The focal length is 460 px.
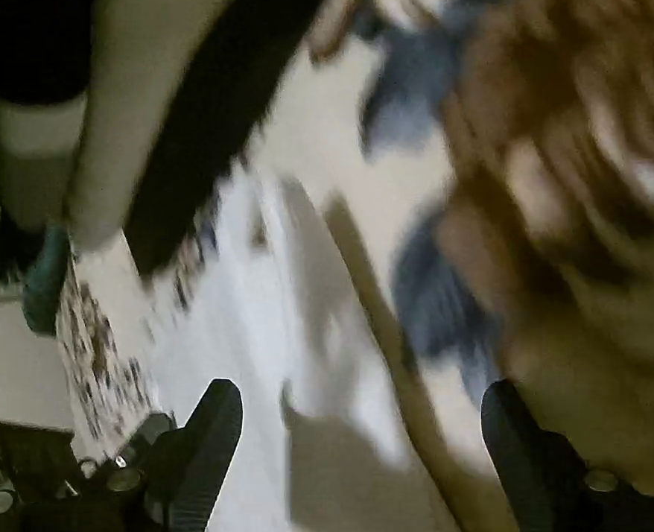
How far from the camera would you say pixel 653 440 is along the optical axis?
103mm

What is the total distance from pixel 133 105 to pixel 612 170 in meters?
0.25

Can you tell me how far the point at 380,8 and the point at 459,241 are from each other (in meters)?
0.11

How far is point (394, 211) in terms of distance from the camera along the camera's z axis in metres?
0.18

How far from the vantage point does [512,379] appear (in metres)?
0.14

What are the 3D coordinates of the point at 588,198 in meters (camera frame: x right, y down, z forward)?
(0.073, -0.019, 0.114)

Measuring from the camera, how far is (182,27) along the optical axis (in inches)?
8.33

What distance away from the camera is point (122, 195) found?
1.038 feet

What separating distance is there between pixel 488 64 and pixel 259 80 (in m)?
0.15

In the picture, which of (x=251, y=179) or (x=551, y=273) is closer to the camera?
(x=551, y=273)

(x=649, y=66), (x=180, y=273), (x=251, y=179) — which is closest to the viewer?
(x=649, y=66)

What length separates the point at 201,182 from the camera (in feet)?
1.04

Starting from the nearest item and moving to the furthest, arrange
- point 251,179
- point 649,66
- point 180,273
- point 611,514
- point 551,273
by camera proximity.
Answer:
1. point 611,514
2. point 649,66
3. point 551,273
4. point 251,179
5. point 180,273

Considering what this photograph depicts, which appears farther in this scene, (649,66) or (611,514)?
(649,66)

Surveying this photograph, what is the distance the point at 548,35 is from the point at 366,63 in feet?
0.28

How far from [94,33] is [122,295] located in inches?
16.29

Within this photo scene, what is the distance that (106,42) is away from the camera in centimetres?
20.5

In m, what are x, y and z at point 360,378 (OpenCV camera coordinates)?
(0.014, 0.047, 0.191)

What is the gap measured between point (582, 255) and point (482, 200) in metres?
0.04

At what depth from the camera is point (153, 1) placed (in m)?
0.19

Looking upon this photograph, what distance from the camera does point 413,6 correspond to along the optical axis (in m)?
0.16

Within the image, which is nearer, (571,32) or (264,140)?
(571,32)

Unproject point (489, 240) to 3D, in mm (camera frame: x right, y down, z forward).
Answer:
(53, -9, 145)
